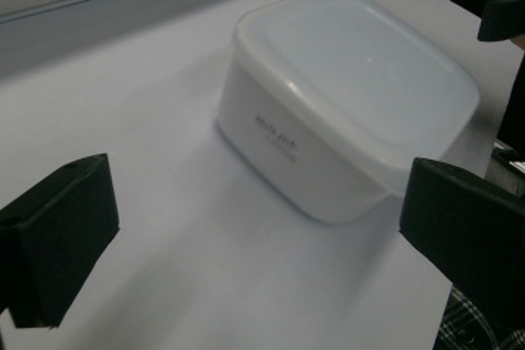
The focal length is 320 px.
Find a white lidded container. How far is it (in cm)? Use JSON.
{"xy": [336, 111], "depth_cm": 13.3}
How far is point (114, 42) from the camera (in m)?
0.216
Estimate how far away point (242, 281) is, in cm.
15.1
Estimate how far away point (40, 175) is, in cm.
15.1
